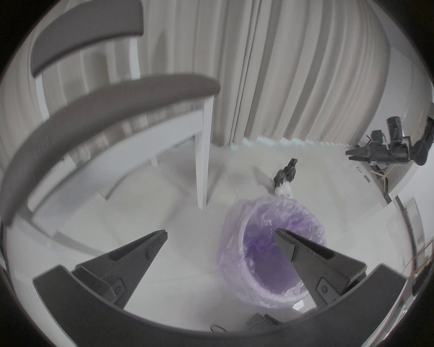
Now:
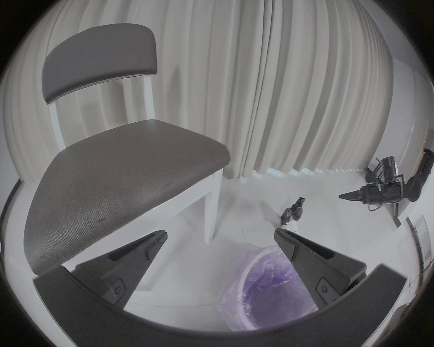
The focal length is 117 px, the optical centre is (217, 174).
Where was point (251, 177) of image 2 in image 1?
[242, 144]
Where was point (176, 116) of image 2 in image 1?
hidden
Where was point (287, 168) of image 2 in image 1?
[278, 136]
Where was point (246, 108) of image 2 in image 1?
[235, 70]
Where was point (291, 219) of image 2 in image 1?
[285, 181]
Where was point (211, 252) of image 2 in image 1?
[205, 216]
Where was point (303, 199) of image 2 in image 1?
[295, 160]
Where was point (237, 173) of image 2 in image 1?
[227, 139]
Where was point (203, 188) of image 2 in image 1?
[192, 123]
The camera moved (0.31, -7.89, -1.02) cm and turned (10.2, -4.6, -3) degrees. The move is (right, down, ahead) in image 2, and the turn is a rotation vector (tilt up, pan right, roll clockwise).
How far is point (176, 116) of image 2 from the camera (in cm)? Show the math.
In image 1: hidden, so can't triangulate
Depth: about 55.2 cm
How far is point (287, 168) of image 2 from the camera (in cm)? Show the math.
In image 1: (278, 136)
Lens distortion: too large to triangulate
Depth: about 87.6 cm
